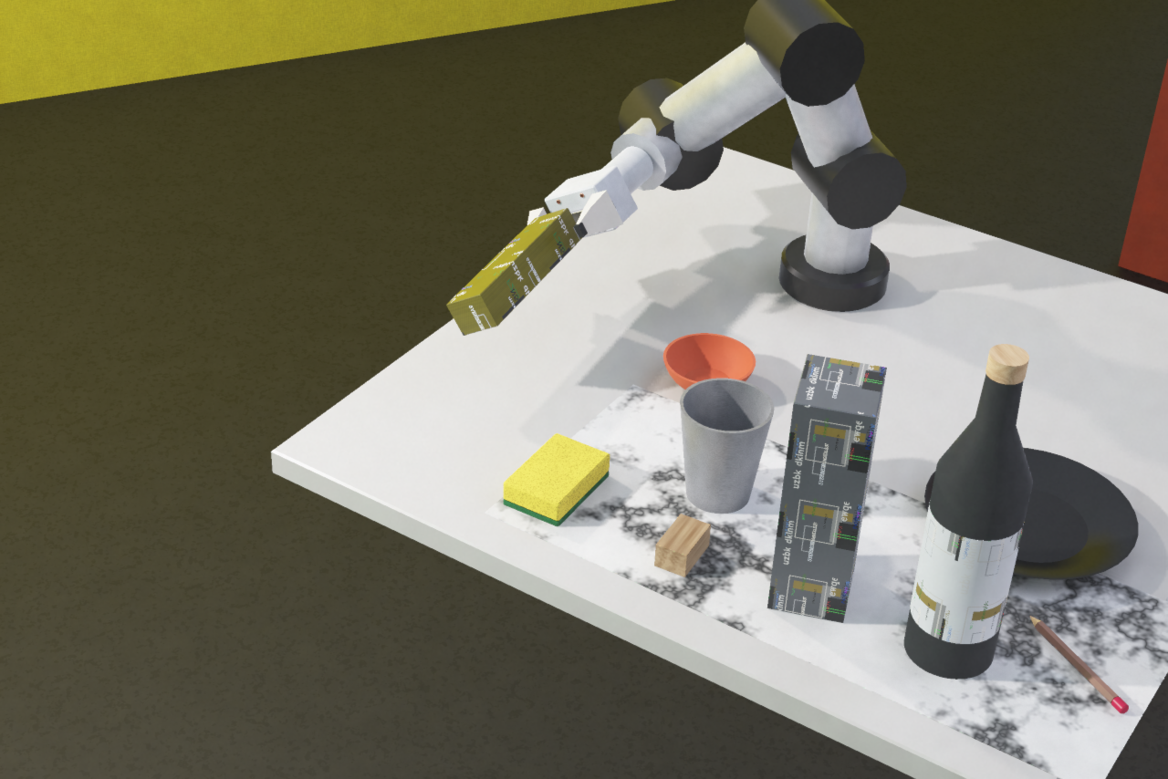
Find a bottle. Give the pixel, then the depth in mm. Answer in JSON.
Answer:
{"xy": [973, 531], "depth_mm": 1451}

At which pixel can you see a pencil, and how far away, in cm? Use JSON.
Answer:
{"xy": [1080, 667], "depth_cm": 154.7}

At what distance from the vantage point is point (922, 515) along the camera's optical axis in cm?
171.7

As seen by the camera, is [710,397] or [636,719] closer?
[710,397]

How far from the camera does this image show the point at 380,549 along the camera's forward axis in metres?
3.004

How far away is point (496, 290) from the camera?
5.876 feet

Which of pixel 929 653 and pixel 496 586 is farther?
pixel 496 586

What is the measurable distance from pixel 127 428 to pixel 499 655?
86.8 centimetres

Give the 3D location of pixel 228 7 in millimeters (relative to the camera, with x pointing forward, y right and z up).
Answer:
(4345, -835, 898)

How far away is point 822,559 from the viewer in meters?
1.558

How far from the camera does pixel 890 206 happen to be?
1947mm

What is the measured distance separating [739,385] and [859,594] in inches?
8.81

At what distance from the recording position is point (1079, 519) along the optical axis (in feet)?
5.628

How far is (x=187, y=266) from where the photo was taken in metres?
3.691

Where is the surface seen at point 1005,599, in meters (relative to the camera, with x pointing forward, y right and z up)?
(1.512, 0.344, -0.172)

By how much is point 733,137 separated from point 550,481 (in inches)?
104.66

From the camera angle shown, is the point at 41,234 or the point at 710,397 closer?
the point at 710,397

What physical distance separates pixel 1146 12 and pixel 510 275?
3.600 metres

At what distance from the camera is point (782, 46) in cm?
180.8
